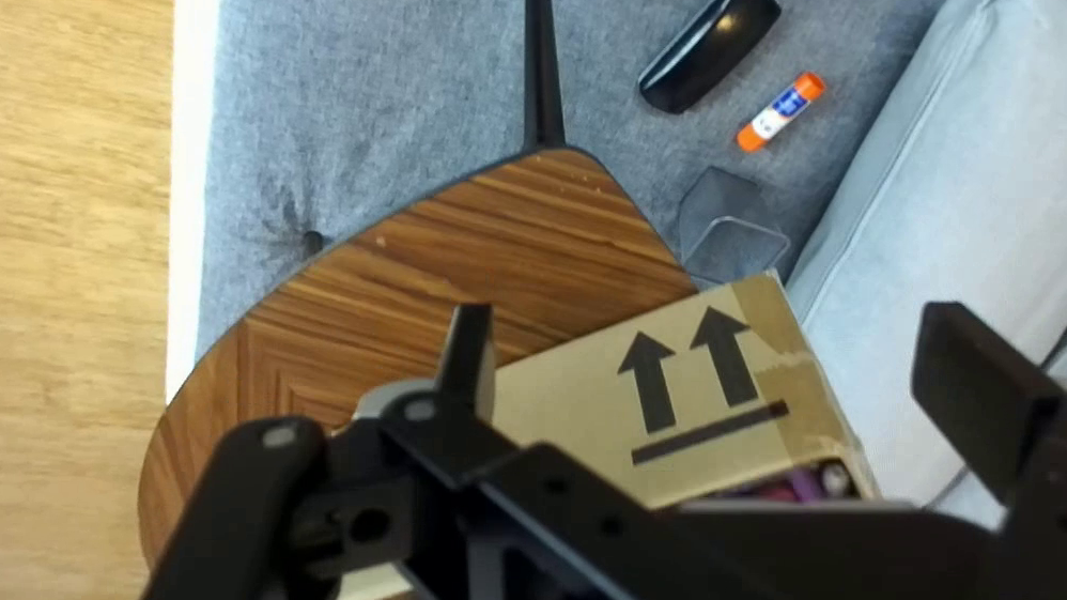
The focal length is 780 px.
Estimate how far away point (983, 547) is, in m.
0.09
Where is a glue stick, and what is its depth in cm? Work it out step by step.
Position in the image: (803, 92)
Edges: (740, 147), (819, 77)
Apparent size = sqrt((819 - 740)**2 + (147 - 77)**2) = 106 px
Real size ~ 10.8 cm
Depth = focal length * real size / apparent size = 780 * 10.8 / 106 = 79.5 cm
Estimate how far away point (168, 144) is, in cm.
130.9
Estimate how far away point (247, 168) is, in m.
0.84
